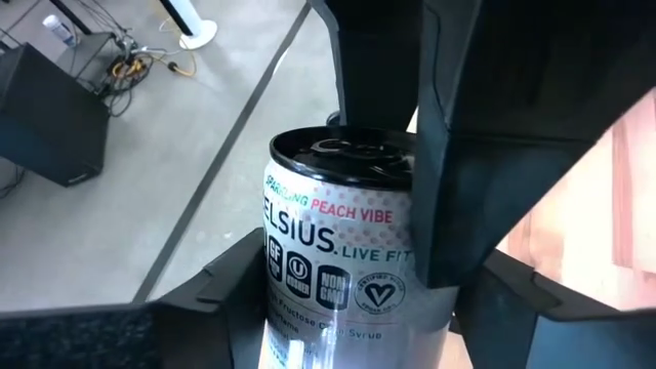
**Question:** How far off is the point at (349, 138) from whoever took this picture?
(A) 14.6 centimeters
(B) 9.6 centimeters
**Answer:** (B) 9.6 centimeters

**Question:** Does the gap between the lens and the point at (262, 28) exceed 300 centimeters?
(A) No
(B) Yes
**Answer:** (A) No

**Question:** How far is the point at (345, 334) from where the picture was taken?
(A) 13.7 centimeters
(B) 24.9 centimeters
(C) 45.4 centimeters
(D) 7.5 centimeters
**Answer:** (D) 7.5 centimeters

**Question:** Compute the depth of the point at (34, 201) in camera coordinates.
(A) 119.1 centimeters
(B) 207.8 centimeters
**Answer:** (B) 207.8 centimeters

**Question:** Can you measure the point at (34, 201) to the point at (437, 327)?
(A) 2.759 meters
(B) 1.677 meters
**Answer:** (A) 2.759 meters

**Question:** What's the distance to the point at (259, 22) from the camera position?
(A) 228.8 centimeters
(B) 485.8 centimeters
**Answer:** (A) 228.8 centimeters

